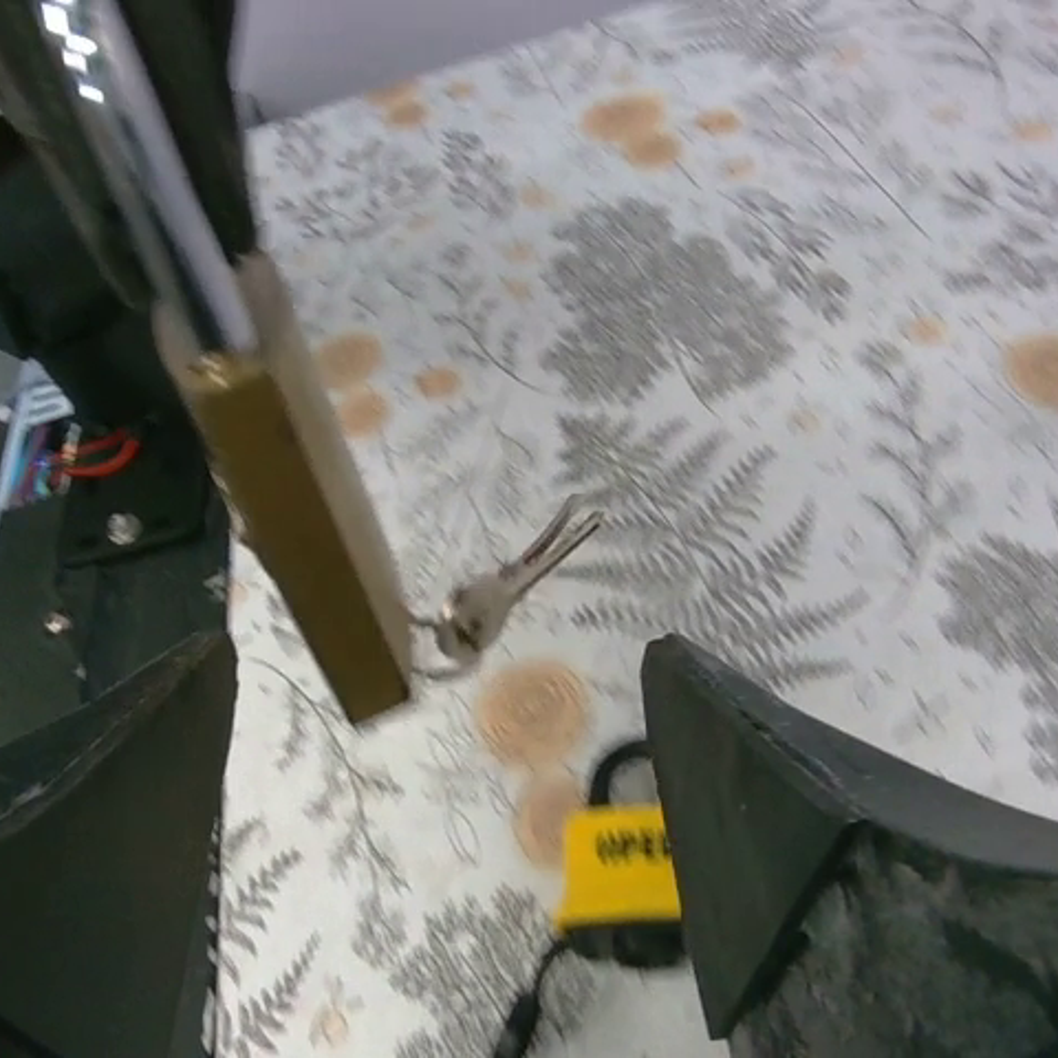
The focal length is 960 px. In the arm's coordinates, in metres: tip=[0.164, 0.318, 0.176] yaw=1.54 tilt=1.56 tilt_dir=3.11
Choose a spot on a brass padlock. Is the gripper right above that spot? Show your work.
Brass padlock: pixel (294, 497)
Going straight down, the gripper lands at: (438, 657)
Gap right in the image ≈ -0.005 m
Gap up in the image ≈ -0.007 m, ignoring height (the point only appears above the landing spot because of the viewpoint)
Image right, in the arm's axes = (cos(yaw), sin(yaw)) = (cos(1.54), sin(1.54)) = (0.031, 1.000)
Image up, in the arm's axes = (-sin(yaw), cos(yaw)) = (-1.000, 0.031)
Move = gap right · image right + gap up · image up = -0.005 · (0.031, 1.000) + (-0.007) · (-1.000, 0.031) = (0.007, -0.005) m
New position = tip + move = (0.164, 0.318) + (0.007, -0.005) = (0.171, 0.313) m
Distance to move = √(0.007² + (-0.005)²) = 0.009 m
Lined up (within 0.02 m)? 0.009 < 0.02, so yes
